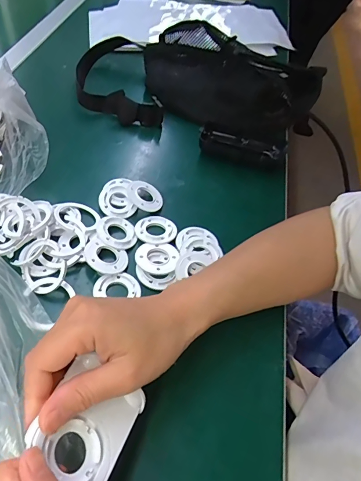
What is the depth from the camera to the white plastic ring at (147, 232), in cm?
39.0
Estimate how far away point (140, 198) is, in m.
0.413
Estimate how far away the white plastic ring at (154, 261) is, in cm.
36.4
